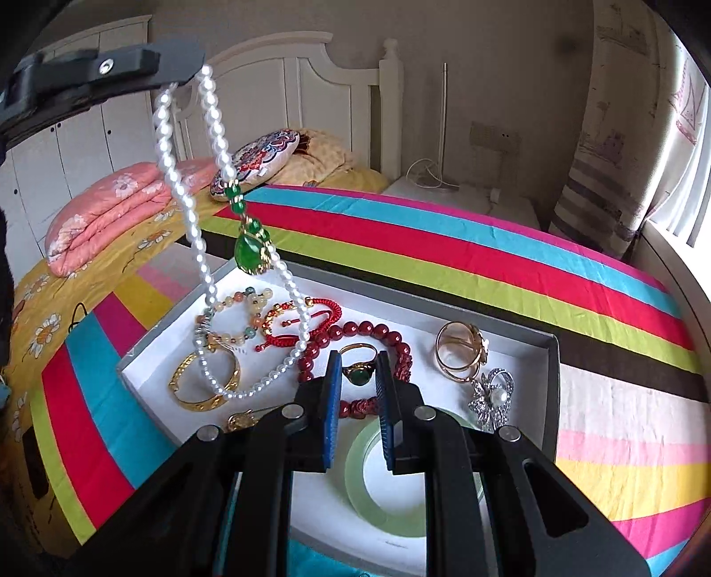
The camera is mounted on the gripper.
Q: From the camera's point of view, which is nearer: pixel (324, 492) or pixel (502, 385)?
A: Pixel (324, 492).
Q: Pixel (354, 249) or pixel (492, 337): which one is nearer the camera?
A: Pixel (492, 337).
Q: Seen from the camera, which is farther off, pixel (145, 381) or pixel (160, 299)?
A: Pixel (160, 299).
